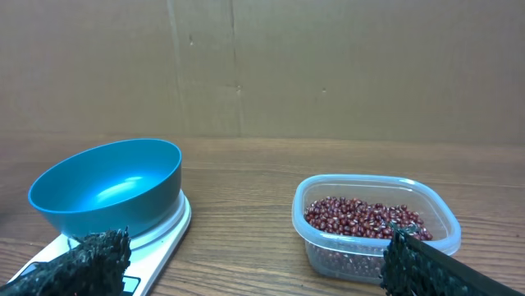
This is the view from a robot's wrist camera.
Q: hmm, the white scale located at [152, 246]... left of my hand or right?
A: Left, no doubt.
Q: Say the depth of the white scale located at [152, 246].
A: It's about 31.5 cm away.
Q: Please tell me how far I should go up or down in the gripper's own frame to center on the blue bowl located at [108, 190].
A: You'd move 14.6 cm down.
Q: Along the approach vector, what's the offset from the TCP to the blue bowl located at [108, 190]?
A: About 24.9 cm along the axis.
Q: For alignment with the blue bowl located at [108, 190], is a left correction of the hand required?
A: Yes
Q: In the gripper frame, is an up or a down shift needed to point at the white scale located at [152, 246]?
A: It's down.
